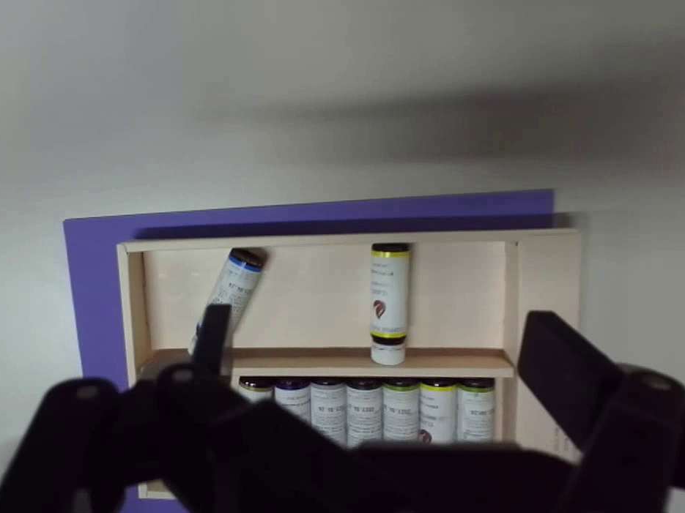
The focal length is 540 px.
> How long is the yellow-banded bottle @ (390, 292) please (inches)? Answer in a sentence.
The real-world length of the yellow-banded bottle @ (390, 292) comes to approximately 3.1in.
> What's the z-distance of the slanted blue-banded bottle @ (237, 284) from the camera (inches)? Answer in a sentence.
The slanted blue-banded bottle @ (237, 284) appears at a camera distance of 13.5in.
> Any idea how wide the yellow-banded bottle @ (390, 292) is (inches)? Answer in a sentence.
The yellow-banded bottle @ (390, 292) is approximately 0.9in in width.
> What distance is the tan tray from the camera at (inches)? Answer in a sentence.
The distance between the camera and the tan tray comes out to 12.8in.
